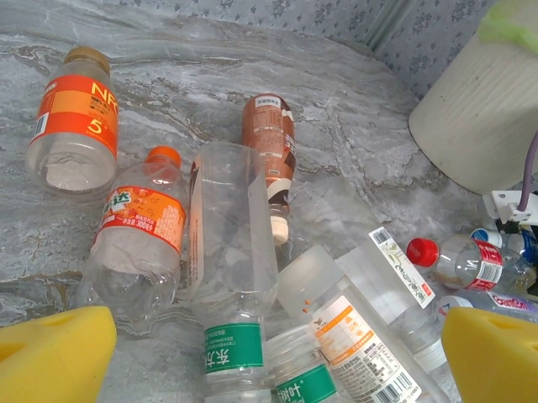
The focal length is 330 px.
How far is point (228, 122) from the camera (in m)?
0.405
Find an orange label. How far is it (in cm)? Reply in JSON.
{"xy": [79, 105], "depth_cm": 24.6}
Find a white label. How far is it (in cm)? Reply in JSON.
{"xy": [412, 279], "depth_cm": 30.2}
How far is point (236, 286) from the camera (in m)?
0.217
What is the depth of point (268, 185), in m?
0.313
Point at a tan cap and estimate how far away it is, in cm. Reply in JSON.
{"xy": [81, 52], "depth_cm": 31.1}
